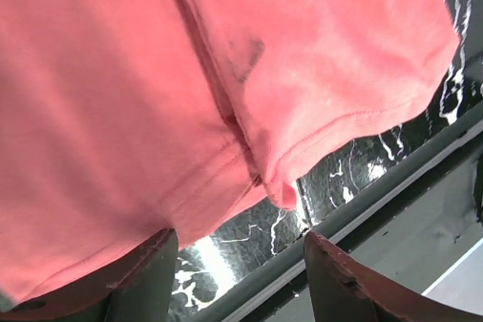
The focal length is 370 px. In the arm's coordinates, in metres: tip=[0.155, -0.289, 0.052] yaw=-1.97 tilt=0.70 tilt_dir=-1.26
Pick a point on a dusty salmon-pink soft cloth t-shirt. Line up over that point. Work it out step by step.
Dusty salmon-pink soft cloth t-shirt: pixel (125, 99)
Where the gripper would land: (200, 207)
Error right in the picture ~ -0.028 m
Error up in the picture ~ 0.052 m
Picture right, in the arm's axes = (cos(yaw), sin(yaw)) = (cos(-1.97), sin(-1.97)) = (-0.389, -0.921)
Picture up, in the arm's axes = (-sin(yaw), cos(yaw)) = (0.921, -0.389)
Move = error right * picture right + error up * picture up = -0.028 * (-0.389, -0.921) + 0.052 * (0.921, -0.389) = (0.059, 0.006) m
Goal = tip + move = (0.155, -0.289) + (0.059, 0.006) = (0.214, -0.283) m
Distance to move = sqrt(0.059**2 + 0.006**2) = 0.059 m
Lined up to begin with (within 0.02 m)? 0.059 >= 0.02, so no
